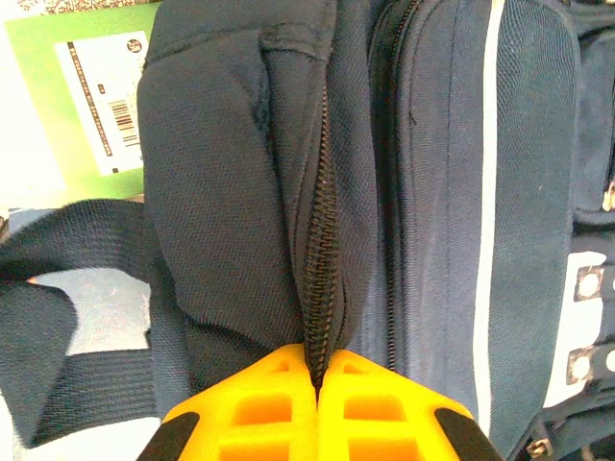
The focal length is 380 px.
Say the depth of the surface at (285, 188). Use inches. 3.9in.
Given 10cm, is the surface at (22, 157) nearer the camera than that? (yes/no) No.
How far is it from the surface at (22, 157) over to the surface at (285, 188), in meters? 0.160m.
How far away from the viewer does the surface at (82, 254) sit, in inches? 6.0in.
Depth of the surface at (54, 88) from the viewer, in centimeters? 18.0cm.
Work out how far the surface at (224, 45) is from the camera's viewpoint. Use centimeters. 10.2cm.
